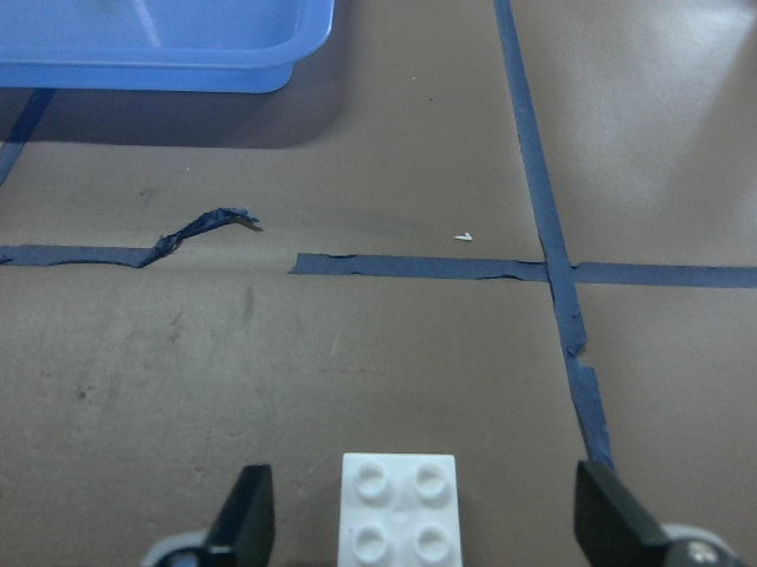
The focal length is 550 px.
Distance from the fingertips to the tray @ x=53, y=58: 9.1 inches.
